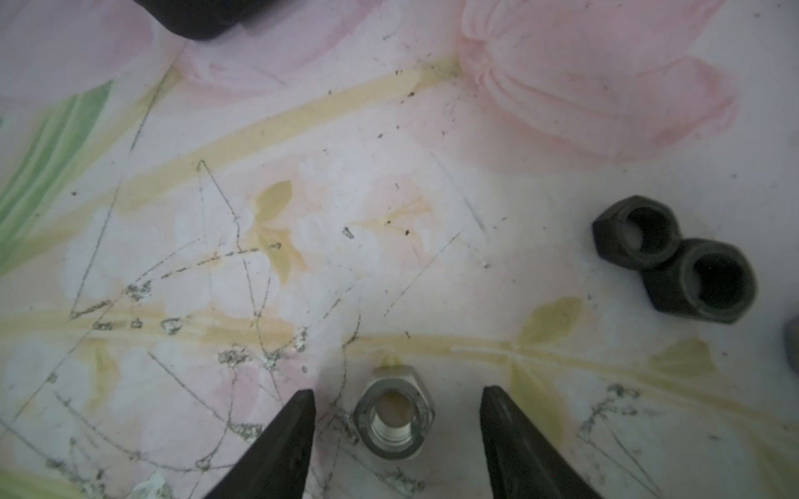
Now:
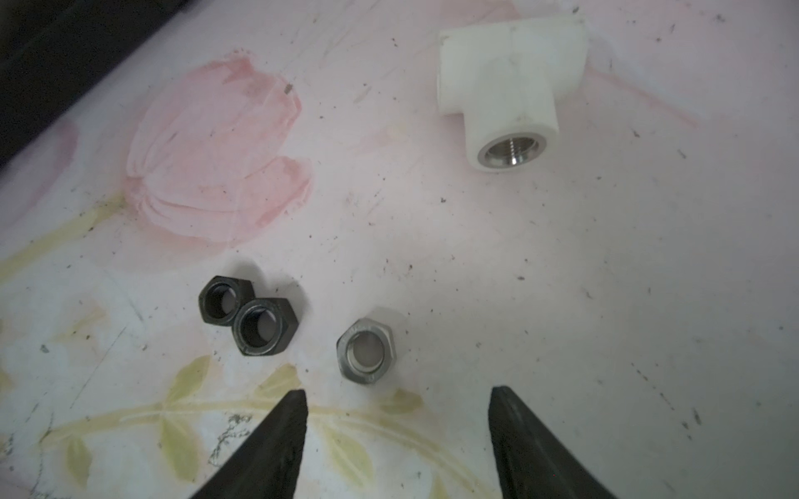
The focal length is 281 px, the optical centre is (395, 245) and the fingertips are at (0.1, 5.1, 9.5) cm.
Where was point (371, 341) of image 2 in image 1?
out of view
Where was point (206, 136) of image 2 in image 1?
[579, 6]
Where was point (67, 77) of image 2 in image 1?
out of view
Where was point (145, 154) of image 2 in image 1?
[489, 13]
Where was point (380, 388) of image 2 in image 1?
out of view
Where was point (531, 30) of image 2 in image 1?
out of view
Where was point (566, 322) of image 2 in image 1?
out of view
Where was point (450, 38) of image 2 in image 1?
out of view
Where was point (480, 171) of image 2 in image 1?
out of view
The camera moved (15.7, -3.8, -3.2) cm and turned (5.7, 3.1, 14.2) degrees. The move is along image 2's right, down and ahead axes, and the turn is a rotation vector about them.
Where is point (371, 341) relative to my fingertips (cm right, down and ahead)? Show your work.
Same point in image 1: out of view, so can't triangulate
Depth by eye ~ 13.2 cm
Right of the camera ~ -1.1 cm
Down from the camera ~ 4.2 cm
Offset = (right, down, depth) - fingertips = (-1.1, 4.2, 13.2) - (0.1, 5.1, 9.5) = (-1.2, -0.9, 3.7) cm
Between the fingers? no
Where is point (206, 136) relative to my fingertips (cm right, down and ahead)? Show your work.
Same point in image 1: (579, 6)
Lens distortion: small
Corrected for the turn = (579, 6) rotated by (-5.7, -3.1, -14.2) degrees = (491, 25)
Shift in x = 491 - 206 = 285 px
Pixels from centre = 491 - 395 = 96 px
Depth = (focal length * move right - pixels from centre * move ahead) / shift = (281 * 15.7 - 96 * (-3.2)) / 285 = (4411.7 - (-307.2)) / 285 = 4718.9 / 285 = 16.6 cm
Right of the camera ~ -11.2 cm
Down from the camera ~ -6.0 cm
Offset = (right, down, depth) - fingertips = (-11.2, -6.0, 16.6) - (0.1, 5.1, 9.5) = (-11.3, -11.1, 7.1) cm
Between the fingers? no
